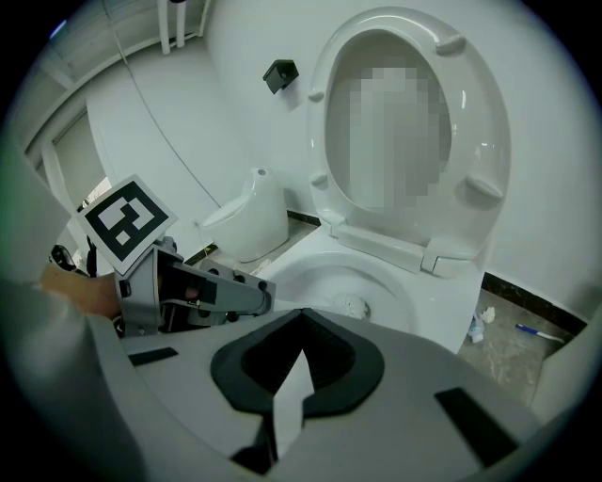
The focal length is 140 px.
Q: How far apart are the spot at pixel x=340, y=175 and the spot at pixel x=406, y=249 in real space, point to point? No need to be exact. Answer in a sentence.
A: It comes to 0.19 m.
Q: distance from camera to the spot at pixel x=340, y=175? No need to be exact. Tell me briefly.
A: 0.27 m or so.
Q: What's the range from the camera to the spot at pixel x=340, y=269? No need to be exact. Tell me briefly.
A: Looks like 0.36 m.
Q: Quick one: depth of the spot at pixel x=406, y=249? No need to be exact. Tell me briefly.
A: 0.19 m.
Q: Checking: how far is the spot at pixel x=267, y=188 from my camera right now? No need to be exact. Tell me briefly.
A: Approximately 0.92 m.
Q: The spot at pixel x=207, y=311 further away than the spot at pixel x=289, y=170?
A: No
